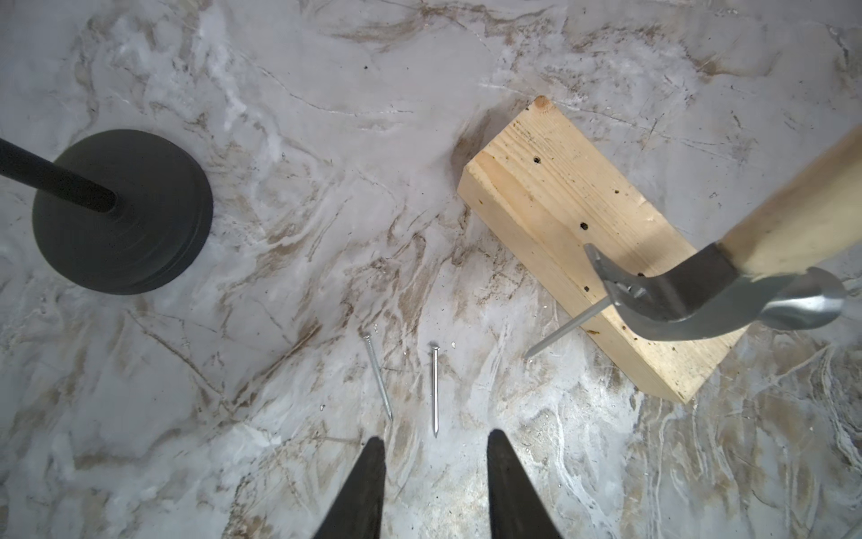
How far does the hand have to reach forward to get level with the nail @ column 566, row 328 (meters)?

0.103

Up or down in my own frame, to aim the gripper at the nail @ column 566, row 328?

down

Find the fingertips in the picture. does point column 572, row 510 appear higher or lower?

lower

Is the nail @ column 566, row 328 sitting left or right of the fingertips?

right

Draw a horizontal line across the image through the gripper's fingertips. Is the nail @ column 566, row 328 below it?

no

